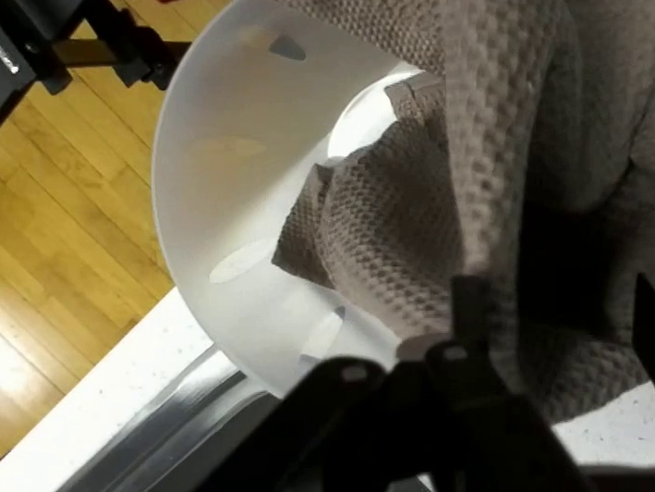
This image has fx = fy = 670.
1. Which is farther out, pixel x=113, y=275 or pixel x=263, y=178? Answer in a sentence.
Between pixel x=113, y=275 and pixel x=263, y=178, the more distant from the lens is pixel x=113, y=275.
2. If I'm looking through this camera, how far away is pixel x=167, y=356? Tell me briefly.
The picture puts pixel x=167, y=356 at a depth of 42.9cm.
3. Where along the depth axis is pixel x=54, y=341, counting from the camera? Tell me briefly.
Looking through the camera, pixel x=54, y=341 is about 162.0cm away.
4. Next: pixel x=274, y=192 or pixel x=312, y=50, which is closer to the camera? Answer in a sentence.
Between pixel x=274, y=192 and pixel x=312, y=50, the one more in the foreground is pixel x=312, y=50.
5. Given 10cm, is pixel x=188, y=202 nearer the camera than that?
no
